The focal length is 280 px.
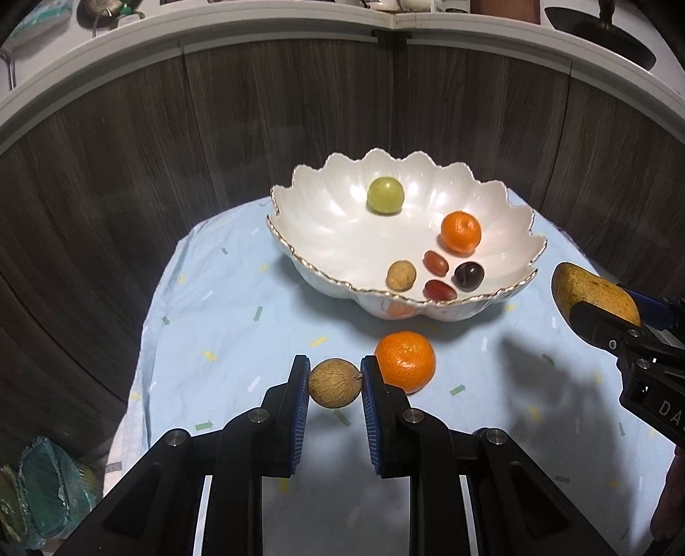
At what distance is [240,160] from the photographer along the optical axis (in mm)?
403

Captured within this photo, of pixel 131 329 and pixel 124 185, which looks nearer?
pixel 124 185

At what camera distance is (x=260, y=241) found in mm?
319

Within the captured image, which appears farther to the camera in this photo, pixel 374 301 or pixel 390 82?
pixel 390 82

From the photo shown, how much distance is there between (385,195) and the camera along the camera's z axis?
0.32 meters

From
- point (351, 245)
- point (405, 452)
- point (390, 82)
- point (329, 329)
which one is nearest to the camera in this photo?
point (405, 452)

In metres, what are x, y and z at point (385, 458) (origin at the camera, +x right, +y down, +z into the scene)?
(0.012, 0.047, 0.060)

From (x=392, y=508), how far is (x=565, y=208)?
523 millimetres

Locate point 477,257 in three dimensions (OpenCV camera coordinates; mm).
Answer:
(148, -24, 280)

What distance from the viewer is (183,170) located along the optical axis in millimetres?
344

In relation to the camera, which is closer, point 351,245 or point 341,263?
point 341,263

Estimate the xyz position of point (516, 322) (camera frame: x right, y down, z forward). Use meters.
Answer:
(0.167, 0.040, 0.225)

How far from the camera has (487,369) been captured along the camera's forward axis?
0.19m

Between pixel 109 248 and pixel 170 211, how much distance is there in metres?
0.12

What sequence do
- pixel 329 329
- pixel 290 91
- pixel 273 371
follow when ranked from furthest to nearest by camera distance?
pixel 290 91 → pixel 329 329 → pixel 273 371

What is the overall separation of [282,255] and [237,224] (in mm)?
103

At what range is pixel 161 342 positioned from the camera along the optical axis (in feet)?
0.68

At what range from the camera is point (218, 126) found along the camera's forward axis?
0.34 m

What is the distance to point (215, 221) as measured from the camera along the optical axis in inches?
13.86

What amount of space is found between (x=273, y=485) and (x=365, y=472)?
0.06 meters

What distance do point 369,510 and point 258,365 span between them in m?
0.13

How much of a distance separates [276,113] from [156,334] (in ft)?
1.26

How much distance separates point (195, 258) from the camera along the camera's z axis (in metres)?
0.29
